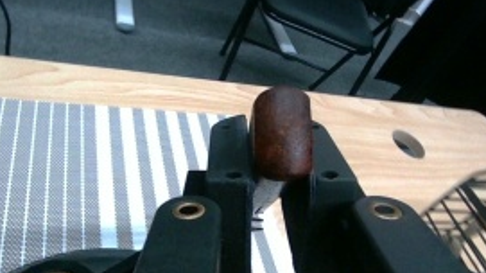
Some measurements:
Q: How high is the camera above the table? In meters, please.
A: Approximately 0.265m
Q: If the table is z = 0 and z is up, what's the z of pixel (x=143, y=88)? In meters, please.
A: Approximately 0.000m
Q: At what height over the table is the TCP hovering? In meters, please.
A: Approximately 0.188m
